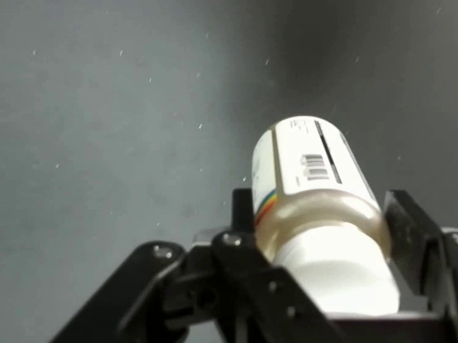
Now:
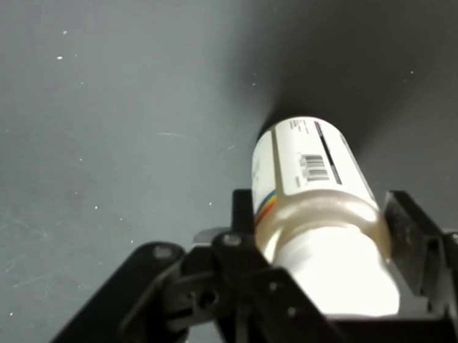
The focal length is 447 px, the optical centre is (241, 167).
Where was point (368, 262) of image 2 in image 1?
moved
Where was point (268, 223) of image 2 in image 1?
moved
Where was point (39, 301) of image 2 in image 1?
[80, 150]
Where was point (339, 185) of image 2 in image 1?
moved
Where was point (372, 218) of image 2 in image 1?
moved
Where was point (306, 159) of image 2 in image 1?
moved
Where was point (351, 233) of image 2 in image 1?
moved
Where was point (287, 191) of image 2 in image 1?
moved
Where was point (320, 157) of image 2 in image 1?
moved
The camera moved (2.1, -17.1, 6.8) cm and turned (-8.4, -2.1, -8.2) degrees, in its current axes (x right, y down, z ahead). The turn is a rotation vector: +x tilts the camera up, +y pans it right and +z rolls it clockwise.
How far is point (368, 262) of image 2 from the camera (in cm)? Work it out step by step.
In image 1: it moved, so can't triangulate
Depth by eye ≈ 13.8 cm
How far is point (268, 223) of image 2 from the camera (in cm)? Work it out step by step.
In image 1: it moved, so can't triangulate
Depth by eye ≈ 15.2 cm
